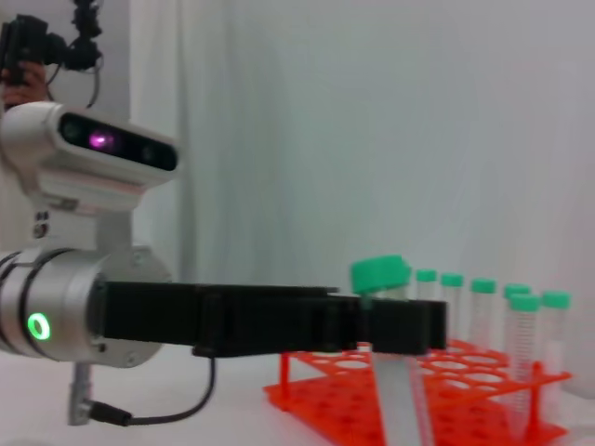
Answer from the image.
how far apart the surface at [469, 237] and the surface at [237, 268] 589 millimeters
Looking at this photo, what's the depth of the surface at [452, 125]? 686 millimeters
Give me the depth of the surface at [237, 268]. 1150 millimeters
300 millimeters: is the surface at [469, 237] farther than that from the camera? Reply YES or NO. YES
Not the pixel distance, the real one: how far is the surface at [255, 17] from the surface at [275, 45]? 105 millimeters
